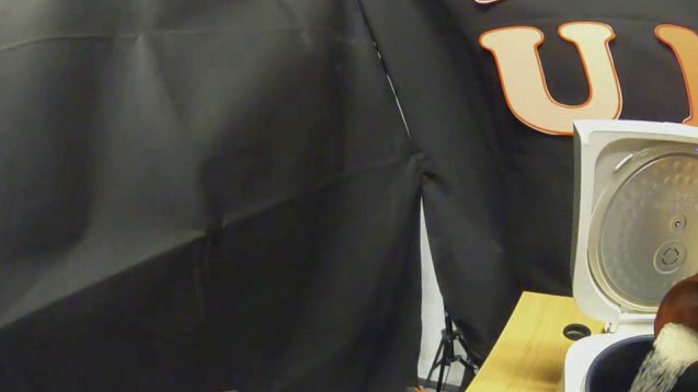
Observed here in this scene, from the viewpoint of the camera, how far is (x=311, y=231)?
706 mm

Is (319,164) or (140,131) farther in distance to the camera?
(319,164)

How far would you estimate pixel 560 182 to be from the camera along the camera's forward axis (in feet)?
2.460

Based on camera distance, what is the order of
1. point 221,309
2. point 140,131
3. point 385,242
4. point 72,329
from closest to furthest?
point 72,329, point 140,131, point 221,309, point 385,242

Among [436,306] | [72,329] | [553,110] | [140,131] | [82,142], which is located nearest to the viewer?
[72,329]

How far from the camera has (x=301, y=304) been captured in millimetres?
686

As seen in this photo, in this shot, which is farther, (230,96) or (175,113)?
(230,96)

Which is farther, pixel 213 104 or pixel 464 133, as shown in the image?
pixel 464 133

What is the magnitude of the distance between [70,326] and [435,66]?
105.8 centimetres

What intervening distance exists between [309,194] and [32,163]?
1.664 ft

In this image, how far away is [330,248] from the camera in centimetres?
75.6

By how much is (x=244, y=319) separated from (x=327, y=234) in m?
0.273

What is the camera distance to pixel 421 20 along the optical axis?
0.913 meters

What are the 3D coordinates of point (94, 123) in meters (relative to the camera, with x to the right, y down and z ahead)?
(-0.353, -0.139, 0.399)

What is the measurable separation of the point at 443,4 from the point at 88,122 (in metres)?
0.948

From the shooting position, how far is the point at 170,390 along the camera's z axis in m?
0.436

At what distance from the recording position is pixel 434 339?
3.741ft

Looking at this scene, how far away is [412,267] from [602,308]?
0.748 m

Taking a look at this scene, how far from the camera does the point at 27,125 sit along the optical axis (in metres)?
0.320

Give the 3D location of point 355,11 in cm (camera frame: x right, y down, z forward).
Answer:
(3.6, -65.2, 94.7)

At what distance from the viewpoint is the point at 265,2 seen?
0.697m

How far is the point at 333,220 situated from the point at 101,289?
503mm

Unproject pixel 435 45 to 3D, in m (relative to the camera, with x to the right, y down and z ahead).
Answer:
(0.254, -0.501, 0.912)
